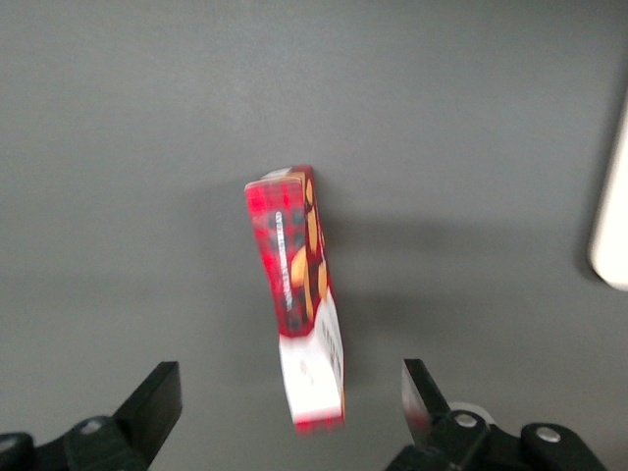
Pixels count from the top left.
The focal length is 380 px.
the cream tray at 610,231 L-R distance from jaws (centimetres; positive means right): 30.3
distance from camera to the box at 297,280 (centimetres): 28.5
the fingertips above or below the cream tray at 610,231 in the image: below
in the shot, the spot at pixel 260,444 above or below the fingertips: below
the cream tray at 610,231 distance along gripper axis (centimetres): 21.4
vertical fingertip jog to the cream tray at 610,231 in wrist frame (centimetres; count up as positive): 2.6
